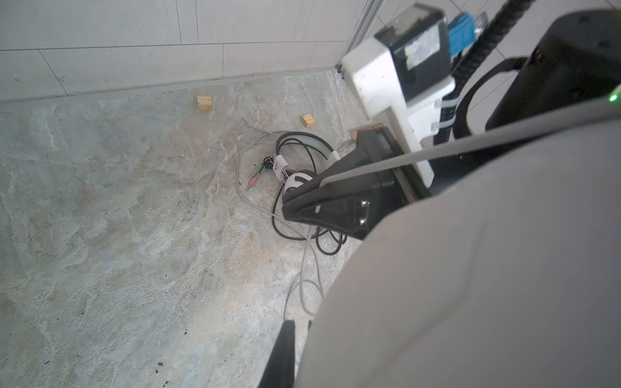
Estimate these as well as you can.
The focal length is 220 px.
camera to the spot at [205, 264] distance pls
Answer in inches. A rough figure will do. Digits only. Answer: 16
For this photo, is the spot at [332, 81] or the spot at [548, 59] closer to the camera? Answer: spot at [548, 59]
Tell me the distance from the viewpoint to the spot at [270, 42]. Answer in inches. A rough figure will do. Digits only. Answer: 24
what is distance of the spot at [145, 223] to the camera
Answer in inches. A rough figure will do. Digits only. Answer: 15
